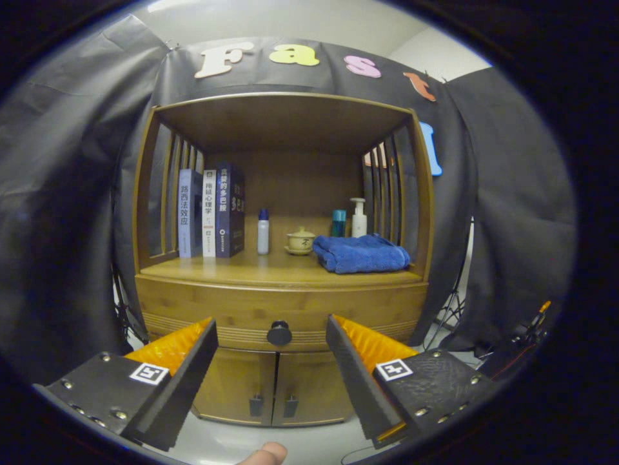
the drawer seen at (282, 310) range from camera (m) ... 0.303
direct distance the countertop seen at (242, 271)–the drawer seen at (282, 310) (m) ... 0.118
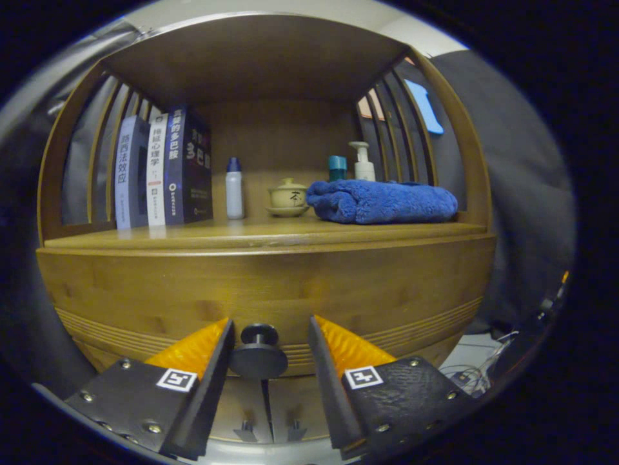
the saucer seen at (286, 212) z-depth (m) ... 0.386
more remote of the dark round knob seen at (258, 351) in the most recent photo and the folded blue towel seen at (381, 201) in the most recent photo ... folded blue towel
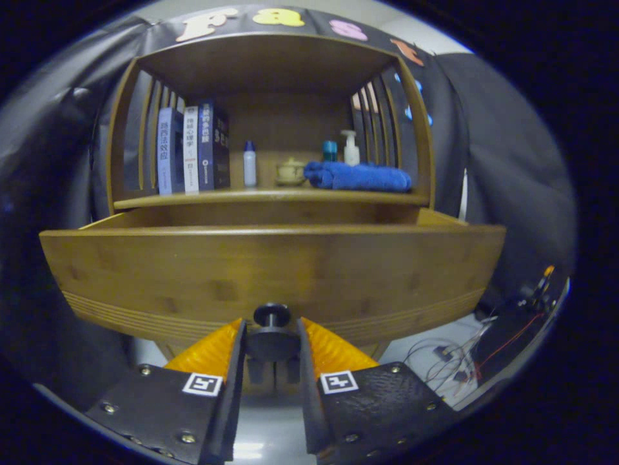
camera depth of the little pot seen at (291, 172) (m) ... 0.504
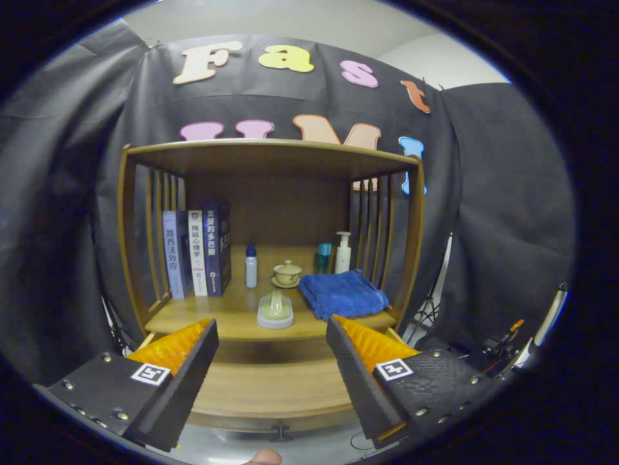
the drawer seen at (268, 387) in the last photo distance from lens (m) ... 0.311
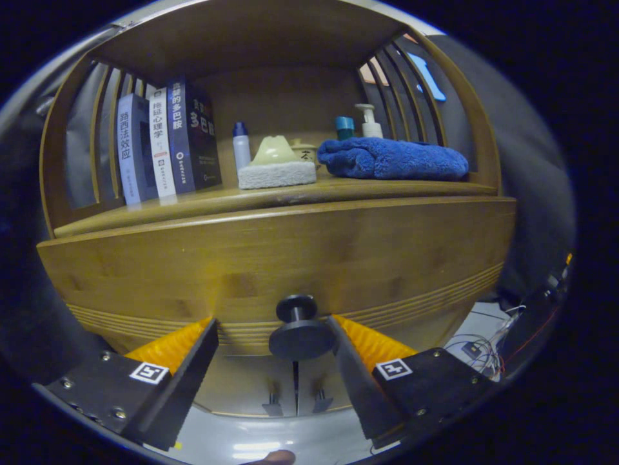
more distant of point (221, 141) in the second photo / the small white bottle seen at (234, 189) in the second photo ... point (221, 141) in the second photo
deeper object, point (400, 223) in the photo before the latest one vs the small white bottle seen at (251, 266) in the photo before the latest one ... point (400, 223) in the photo before the latest one
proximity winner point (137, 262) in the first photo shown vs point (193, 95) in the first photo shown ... point (137, 262) in the first photo shown
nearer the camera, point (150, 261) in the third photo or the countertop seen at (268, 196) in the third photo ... point (150, 261) in the third photo
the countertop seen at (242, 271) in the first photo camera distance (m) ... 0.368
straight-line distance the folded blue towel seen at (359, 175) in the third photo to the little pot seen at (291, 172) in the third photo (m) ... 0.219
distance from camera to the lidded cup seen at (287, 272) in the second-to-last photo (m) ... 0.569
